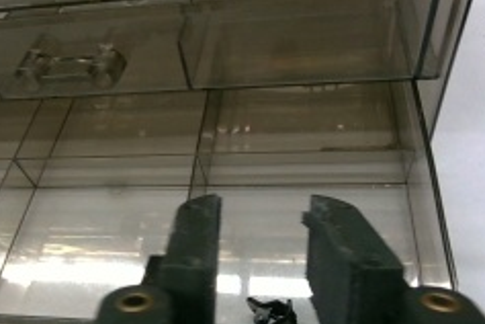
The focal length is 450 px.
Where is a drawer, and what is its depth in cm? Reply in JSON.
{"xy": [355, 31], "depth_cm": 13.0}
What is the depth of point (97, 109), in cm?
21.0
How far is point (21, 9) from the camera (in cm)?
13.2
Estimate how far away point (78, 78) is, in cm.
14.6
